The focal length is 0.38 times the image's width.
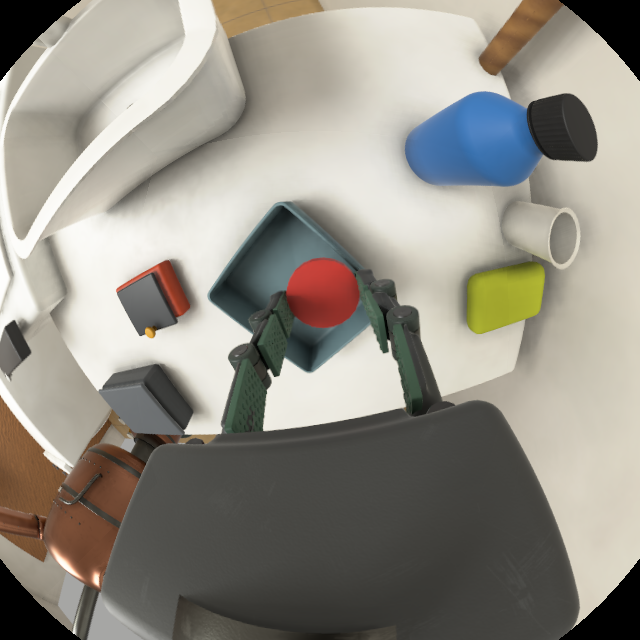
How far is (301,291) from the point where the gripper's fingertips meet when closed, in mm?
22

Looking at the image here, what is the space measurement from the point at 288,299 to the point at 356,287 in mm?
52

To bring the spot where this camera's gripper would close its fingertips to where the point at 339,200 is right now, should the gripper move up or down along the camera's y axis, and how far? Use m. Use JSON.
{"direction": "up", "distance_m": 0.110}

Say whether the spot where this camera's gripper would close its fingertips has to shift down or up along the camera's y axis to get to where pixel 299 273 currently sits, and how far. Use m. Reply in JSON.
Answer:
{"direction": "up", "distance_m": 0.024}

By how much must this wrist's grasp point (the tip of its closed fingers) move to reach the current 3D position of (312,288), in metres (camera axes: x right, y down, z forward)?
(-0.008, -0.014, 0.008)

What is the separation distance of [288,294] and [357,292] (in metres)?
0.052

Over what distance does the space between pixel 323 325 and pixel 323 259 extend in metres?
0.054

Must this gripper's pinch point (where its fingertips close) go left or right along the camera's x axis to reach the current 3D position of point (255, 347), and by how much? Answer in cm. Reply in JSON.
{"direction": "left", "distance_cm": 3.9}

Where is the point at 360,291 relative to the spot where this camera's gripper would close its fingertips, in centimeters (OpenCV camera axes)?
(2.6, -1.0, -0.2)

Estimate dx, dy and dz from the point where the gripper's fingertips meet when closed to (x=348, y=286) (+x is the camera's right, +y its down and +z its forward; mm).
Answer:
(18, -15, 7)

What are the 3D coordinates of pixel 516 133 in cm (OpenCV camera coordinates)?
(10.4, -9.8, 6.8)

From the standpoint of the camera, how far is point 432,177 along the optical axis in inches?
6.88

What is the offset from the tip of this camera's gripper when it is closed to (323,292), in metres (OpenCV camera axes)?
(0.000, -0.011, 0.009)

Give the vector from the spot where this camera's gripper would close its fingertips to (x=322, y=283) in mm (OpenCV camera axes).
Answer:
(-1, -17, 6)

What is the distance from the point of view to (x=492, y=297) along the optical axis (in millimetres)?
229

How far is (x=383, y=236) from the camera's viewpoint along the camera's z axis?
0.237m

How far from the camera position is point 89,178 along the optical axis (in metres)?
0.102

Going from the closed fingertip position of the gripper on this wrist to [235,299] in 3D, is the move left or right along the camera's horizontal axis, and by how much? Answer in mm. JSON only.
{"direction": "left", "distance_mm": 95}

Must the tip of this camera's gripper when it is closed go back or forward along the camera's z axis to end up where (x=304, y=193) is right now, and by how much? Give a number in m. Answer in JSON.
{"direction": "forward", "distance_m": 0.047}

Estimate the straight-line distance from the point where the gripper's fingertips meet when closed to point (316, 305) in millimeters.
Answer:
16
